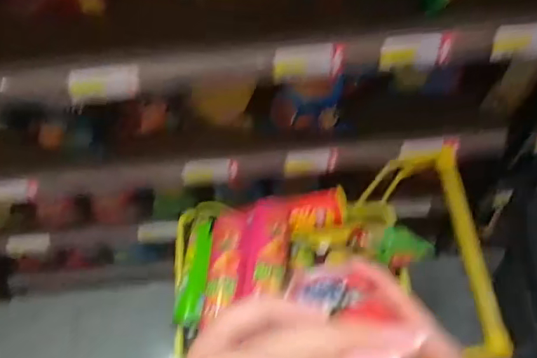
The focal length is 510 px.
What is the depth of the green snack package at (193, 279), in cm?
87.5
